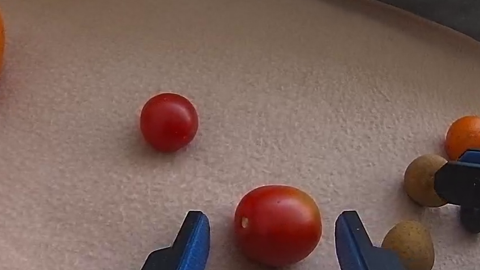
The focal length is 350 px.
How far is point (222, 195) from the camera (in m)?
0.140
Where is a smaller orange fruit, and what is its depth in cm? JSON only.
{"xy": [470, 133], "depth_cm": 18.9}
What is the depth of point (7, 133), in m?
0.120
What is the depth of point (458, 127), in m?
0.196
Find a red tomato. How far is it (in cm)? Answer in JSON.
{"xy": [278, 219], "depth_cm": 11.6}
